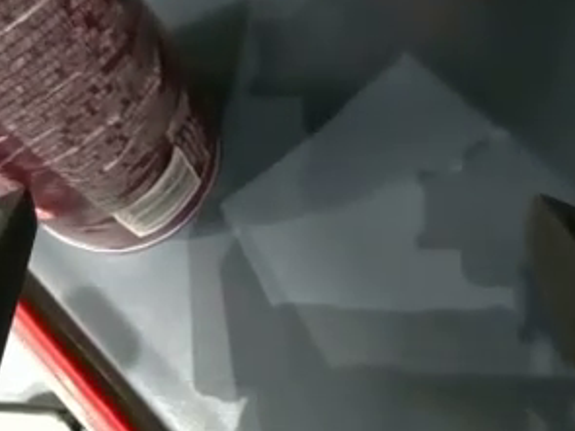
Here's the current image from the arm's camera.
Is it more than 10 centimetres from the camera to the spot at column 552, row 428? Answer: Yes.
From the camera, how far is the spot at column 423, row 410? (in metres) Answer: 0.198 metres.
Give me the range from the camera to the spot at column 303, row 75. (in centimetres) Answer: 22.9 centimetres.
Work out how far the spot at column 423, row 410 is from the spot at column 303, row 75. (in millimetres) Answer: 120 millimetres.
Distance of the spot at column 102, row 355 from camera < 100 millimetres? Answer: No.
